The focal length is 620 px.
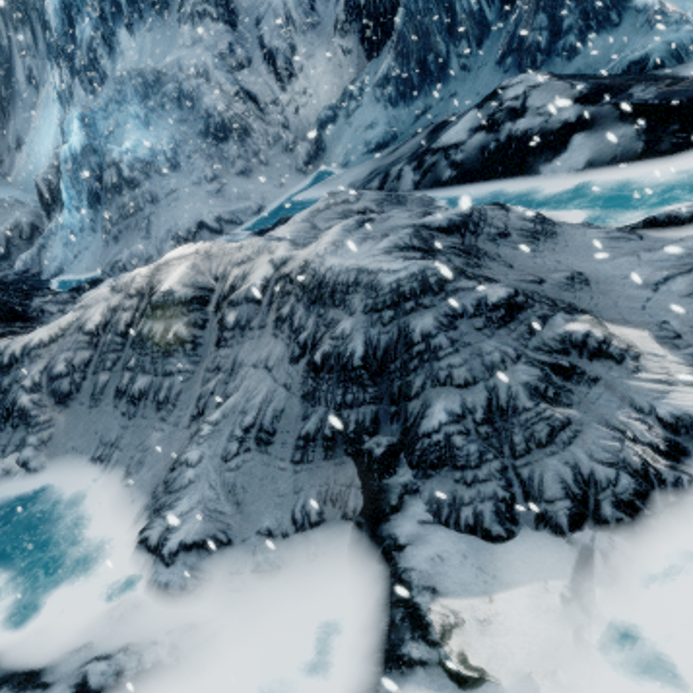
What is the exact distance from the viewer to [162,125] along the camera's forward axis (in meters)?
19.4

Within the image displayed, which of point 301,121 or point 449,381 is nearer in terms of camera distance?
point 449,381

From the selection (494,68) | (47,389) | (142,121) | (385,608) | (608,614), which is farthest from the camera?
(142,121)

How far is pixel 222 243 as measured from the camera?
33.0 ft

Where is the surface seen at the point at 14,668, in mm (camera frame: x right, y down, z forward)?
(-3136, 3050, 5226)

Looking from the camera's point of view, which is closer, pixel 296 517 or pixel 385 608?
pixel 385 608

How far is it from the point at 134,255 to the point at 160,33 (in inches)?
532

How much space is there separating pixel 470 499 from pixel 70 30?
1187 inches

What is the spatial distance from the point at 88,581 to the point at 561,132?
425 inches

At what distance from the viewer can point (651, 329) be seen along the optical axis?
656cm

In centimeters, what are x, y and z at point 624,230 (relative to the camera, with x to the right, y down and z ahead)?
(348, -146, 893)

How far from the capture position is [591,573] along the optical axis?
4653 millimetres

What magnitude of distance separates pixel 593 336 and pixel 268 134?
618 inches

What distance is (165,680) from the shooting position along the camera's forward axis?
483cm

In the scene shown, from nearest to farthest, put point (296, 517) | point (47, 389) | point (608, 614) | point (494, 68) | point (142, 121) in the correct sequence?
point (608, 614)
point (296, 517)
point (47, 389)
point (494, 68)
point (142, 121)

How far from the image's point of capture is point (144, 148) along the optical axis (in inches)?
742

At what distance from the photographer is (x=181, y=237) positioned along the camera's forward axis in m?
16.6

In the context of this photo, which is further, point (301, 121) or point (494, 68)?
point (301, 121)

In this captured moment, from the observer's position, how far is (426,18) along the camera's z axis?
18.1m

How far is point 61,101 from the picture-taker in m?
29.3

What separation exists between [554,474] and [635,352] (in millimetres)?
1584

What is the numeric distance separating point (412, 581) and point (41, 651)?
368cm

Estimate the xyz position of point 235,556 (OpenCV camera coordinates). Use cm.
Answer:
(-108, 202, 575)
